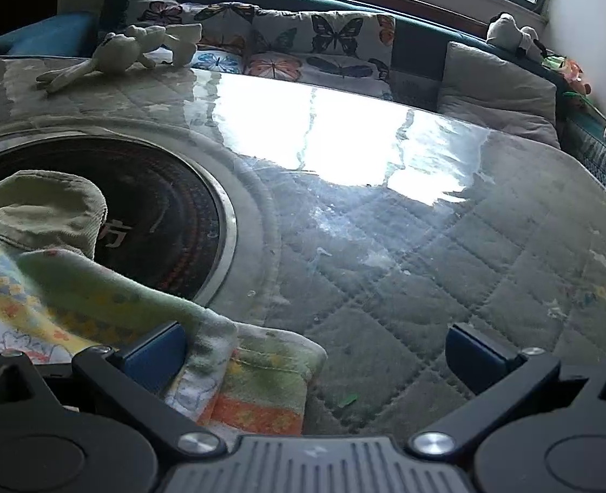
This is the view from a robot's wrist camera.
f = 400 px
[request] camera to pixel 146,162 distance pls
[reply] 28.5 cm or so.
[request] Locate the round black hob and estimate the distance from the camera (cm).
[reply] 164,206, 25.0 cm
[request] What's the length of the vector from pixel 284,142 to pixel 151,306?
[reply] Close to 22.6 cm.
